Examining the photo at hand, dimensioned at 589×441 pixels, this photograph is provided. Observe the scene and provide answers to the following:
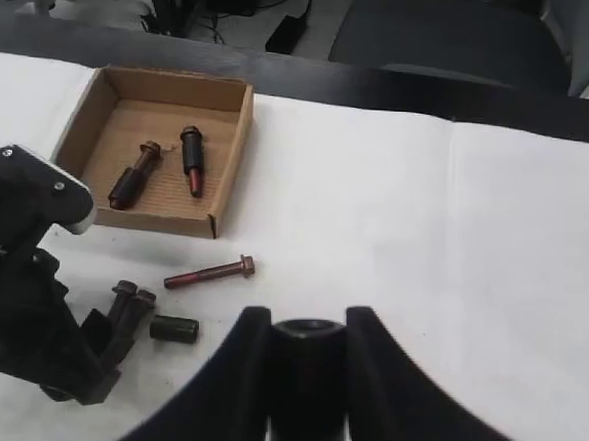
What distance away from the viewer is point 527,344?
39.9 centimetres

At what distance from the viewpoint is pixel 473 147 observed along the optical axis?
497mm

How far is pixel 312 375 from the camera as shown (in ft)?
0.343

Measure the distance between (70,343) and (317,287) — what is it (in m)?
0.195

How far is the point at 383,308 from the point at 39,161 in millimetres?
271

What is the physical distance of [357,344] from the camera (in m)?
0.099

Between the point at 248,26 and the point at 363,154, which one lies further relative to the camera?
the point at 248,26

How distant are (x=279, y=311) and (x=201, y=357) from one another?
0.069 meters

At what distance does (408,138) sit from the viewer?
0.503 meters

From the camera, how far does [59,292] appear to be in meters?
0.311

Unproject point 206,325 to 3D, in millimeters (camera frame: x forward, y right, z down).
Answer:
(409, -70, 84)

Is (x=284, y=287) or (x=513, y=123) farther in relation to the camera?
(x=513, y=123)

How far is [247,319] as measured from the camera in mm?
109

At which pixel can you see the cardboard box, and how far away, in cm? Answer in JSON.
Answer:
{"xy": [234, 155], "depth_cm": 45.0}

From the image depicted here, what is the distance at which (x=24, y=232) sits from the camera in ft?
0.897

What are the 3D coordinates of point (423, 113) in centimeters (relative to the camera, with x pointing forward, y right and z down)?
(52.3, 13.5, -11.2)

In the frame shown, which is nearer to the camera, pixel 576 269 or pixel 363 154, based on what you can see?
pixel 576 269

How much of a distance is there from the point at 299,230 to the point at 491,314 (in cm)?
17.4
